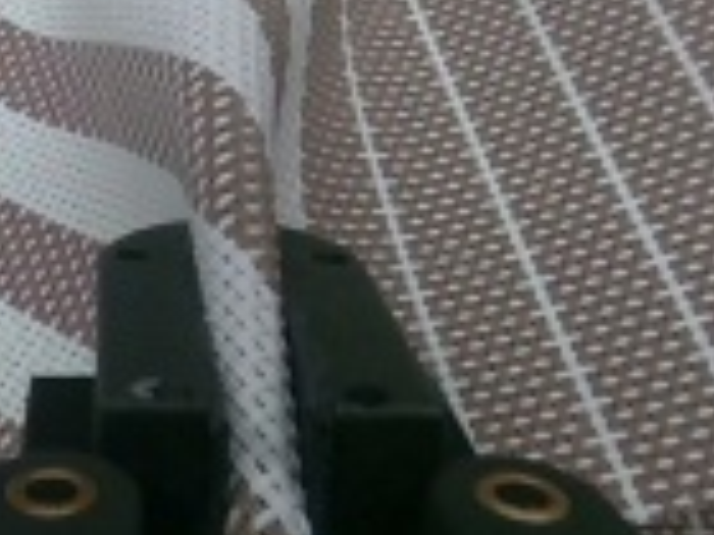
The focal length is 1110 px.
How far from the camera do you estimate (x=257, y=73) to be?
0.12 meters

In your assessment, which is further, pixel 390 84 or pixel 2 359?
pixel 390 84

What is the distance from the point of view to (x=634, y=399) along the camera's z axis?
13.1 centimetres

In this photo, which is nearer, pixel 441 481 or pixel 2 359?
pixel 441 481

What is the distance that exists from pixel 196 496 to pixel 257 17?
71mm

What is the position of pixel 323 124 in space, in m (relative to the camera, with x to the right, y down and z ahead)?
(-0.005, -0.021, 0.165)

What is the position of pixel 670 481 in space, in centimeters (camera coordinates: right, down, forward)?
(3.0, 2.2, 12.2)

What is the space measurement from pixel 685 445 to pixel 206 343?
0.06 m

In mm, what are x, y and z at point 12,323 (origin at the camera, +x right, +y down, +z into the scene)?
(-45, 8, 142)

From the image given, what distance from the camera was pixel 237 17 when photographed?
13.0cm

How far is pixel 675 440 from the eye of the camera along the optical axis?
126 millimetres

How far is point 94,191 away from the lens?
0.15 meters

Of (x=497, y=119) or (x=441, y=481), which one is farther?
(x=497, y=119)

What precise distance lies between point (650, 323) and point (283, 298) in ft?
0.18

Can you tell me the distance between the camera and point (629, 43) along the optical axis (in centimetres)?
16.2

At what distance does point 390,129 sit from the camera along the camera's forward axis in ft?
0.54

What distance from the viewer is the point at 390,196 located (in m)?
0.16

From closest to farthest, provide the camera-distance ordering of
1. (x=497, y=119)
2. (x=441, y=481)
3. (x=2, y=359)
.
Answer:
(x=441, y=481) → (x=2, y=359) → (x=497, y=119)

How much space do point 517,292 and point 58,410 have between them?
0.07 metres

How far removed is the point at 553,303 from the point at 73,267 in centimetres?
6.2

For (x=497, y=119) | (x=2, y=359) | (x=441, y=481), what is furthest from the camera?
(x=497, y=119)

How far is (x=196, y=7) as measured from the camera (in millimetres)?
133
